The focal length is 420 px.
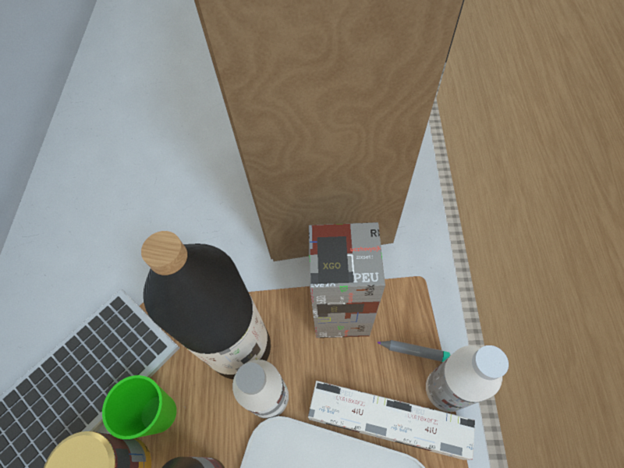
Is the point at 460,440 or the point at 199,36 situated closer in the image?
the point at 460,440

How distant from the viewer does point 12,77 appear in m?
0.748

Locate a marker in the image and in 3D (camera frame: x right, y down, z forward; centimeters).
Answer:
(416, 350), at (13.9, 15.6, 56.7)

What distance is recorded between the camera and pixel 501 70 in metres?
1.120

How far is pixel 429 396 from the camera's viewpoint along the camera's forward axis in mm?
546

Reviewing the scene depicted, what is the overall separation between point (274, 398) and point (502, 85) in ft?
3.358

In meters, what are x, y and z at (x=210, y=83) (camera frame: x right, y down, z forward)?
(-0.203, -0.300, 0.845)

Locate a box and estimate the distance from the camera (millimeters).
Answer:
(393, 420), 504 millimeters

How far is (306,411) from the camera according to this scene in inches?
21.64

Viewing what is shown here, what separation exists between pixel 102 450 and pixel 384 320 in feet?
1.222

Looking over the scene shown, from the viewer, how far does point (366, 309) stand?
1.592 ft

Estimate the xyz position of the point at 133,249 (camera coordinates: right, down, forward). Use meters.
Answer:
(-0.283, 0.025, 0.674)

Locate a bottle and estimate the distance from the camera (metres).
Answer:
(203, 303), 0.355 metres

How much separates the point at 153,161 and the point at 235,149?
0.482 ft

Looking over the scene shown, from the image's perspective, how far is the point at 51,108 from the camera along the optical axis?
2.808 feet

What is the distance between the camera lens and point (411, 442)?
0.493m

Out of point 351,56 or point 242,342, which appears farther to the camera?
point 242,342

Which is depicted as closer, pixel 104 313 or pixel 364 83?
pixel 364 83

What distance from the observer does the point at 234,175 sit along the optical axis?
2.410ft

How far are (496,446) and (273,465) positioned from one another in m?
0.895
